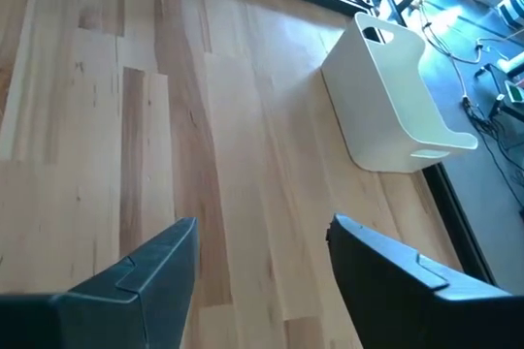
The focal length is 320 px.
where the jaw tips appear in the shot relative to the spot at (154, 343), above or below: Above.
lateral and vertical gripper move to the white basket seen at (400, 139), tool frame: Right: 16.5 centimeters; down: 2.6 centimeters.
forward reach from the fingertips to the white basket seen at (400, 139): 23.5 centimeters.
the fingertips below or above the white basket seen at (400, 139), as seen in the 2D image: Below.
